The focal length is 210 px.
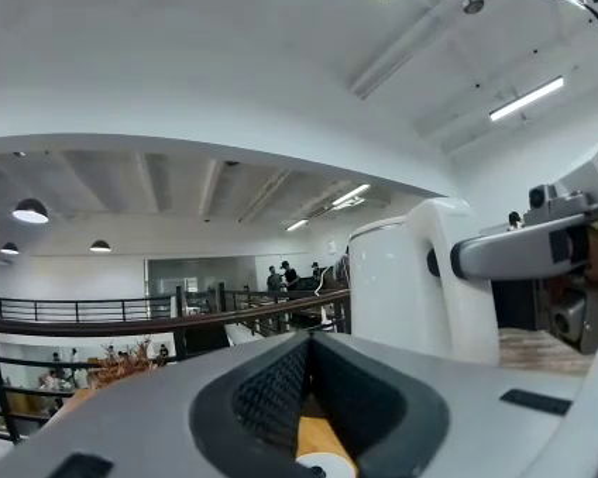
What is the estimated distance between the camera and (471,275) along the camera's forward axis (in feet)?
0.35

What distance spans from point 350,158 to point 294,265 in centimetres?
410.1

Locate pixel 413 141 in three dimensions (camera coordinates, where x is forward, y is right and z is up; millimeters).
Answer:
(3052, 1892, 1595)

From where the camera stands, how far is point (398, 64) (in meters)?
2.02

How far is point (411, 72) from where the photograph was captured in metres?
2.23

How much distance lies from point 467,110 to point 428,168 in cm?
124.2

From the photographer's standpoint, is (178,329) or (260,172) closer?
(178,329)

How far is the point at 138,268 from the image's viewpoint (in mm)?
4967

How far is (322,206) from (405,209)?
83.80 inches

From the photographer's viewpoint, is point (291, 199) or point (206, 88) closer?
point (206, 88)

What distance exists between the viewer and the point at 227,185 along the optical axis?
4773mm

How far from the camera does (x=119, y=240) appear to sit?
4.56 metres

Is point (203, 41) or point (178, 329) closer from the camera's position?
point (178, 329)

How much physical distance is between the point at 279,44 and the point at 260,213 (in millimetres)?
4528

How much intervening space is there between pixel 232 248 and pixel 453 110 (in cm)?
599.2

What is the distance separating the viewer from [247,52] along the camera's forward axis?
1.75 metres

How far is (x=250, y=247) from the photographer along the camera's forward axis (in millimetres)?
5878

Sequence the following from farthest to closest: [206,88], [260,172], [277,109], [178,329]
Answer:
[260,172] > [277,109] > [206,88] > [178,329]

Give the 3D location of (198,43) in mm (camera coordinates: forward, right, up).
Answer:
(1498, -994, 1897)

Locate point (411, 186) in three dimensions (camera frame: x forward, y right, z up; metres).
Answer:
(2.703, 1.558, 0.719)

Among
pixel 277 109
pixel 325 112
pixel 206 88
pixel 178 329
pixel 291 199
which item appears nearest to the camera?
pixel 178 329

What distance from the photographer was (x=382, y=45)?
192.5 cm

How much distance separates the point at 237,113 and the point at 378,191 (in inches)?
171.28
